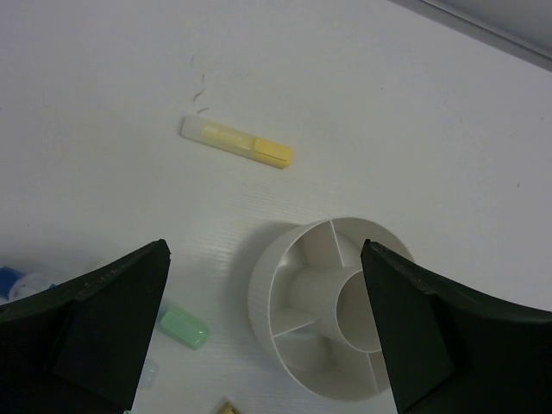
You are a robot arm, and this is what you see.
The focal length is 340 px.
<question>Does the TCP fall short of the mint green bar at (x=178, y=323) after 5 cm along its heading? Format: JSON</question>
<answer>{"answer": false}</answer>
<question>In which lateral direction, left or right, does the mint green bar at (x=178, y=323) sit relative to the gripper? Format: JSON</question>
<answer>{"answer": "left"}</answer>
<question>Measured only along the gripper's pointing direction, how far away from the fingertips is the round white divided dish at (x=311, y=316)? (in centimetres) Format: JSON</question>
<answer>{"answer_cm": 2.6}</answer>
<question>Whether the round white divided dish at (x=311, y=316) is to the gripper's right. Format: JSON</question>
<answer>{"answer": true}</answer>
